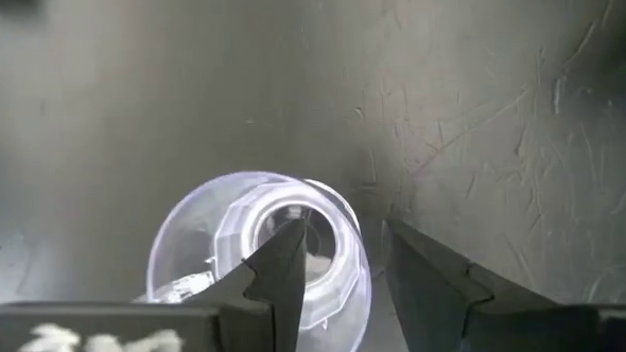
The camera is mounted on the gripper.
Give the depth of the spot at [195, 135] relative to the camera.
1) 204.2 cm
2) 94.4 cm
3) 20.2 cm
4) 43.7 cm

3

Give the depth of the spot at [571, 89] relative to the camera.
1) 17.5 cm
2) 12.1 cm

1

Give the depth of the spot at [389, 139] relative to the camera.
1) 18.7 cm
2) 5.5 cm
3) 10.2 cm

1

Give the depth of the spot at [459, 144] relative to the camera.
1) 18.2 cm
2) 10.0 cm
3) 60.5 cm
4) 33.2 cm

1

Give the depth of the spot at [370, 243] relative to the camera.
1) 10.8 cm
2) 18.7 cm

2

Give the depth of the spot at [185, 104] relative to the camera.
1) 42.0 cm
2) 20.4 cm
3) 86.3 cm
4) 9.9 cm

2

